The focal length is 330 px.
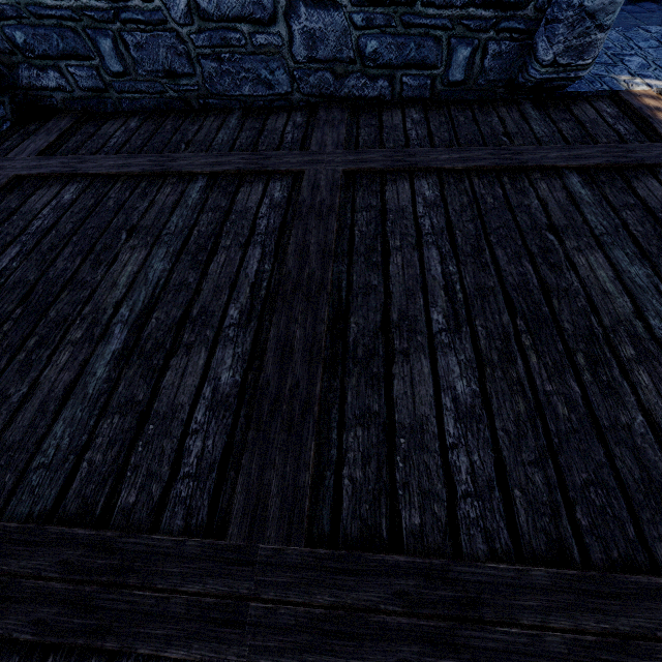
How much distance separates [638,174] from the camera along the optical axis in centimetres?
254

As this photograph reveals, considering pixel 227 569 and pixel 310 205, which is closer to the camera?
pixel 227 569

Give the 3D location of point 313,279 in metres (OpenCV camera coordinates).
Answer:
(-0.11, -0.32, 2.04)

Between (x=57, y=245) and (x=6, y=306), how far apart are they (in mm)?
580

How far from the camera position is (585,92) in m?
3.35

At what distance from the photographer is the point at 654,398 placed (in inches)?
60.1

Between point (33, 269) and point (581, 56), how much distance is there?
15.7 ft

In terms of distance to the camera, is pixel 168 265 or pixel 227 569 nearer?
pixel 227 569

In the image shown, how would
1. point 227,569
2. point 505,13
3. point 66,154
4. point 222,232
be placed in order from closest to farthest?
point 227,569
point 222,232
point 505,13
point 66,154

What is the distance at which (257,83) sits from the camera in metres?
3.49

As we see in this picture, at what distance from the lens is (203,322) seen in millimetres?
1939

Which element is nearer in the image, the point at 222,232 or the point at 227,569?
the point at 227,569

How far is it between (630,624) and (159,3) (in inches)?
201

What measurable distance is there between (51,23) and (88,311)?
3.33 metres

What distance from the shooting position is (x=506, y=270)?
2.04 m

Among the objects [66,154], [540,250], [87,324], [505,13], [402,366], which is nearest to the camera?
[402,366]

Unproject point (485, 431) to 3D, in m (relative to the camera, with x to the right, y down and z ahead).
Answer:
(0.69, 0.45, 1.48)

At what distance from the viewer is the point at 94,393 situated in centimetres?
171

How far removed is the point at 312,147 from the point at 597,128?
2562mm

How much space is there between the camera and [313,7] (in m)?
2.99

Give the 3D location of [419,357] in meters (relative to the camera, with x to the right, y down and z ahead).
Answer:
(0.46, 0.14, 1.72)

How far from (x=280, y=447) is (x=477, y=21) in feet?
13.0

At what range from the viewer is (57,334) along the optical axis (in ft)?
6.39
